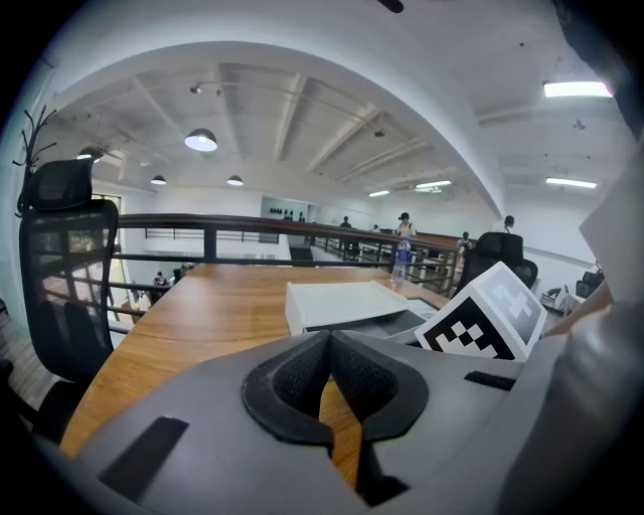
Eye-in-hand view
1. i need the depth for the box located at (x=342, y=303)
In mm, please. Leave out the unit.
294
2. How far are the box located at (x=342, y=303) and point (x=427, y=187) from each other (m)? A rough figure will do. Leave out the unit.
5.66
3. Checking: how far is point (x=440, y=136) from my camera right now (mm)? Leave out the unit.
1145
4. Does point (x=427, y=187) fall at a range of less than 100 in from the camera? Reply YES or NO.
NO
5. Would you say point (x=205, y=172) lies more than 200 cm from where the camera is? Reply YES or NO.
YES
